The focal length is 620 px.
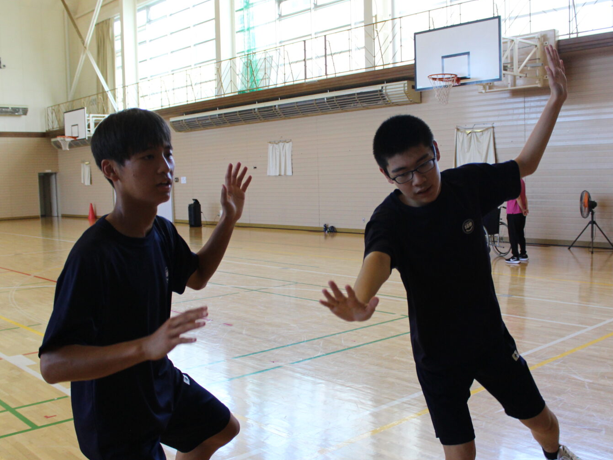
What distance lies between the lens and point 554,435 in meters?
2.49

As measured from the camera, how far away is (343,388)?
4.64 metres

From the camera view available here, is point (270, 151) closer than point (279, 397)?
No

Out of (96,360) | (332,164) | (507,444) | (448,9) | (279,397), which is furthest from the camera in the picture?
(332,164)

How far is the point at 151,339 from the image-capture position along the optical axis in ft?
5.32

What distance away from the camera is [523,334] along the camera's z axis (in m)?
6.03

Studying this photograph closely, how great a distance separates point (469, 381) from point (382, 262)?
1.88ft

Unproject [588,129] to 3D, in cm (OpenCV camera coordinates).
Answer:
(562, -200, 1221)

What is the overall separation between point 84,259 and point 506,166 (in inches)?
66.0

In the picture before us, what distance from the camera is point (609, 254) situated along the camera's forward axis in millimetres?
11509

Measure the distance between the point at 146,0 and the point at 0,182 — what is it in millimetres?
10798

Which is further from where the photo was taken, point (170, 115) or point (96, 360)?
point (170, 115)

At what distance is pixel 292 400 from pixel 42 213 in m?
29.2

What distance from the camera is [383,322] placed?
684 cm

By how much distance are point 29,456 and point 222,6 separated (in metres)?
18.6

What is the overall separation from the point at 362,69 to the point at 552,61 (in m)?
13.3

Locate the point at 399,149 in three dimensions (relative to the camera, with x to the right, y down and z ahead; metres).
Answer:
(0.33, -0.29, 2.20)

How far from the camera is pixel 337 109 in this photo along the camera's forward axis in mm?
16776

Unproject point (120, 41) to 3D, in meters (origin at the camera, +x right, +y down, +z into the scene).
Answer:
(-7.65, -7.74, 25.82)

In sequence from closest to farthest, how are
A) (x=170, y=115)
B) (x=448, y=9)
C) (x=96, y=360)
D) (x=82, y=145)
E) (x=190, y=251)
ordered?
1. (x=96, y=360)
2. (x=190, y=251)
3. (x=448, y=9)
4. (x=170, y=115)
5. (x=82, y=145)

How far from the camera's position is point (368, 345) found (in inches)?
232

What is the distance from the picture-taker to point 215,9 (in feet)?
66.9

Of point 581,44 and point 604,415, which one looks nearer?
point 604,415
